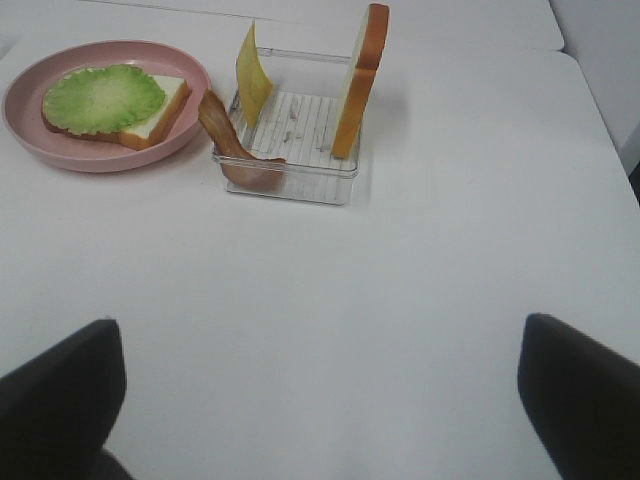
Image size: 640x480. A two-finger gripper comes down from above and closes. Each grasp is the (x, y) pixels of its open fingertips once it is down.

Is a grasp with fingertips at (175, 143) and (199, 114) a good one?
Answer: No

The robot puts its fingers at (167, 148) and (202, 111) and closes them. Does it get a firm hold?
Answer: No

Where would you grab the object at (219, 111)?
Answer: [[184, 116], [258, 139]]

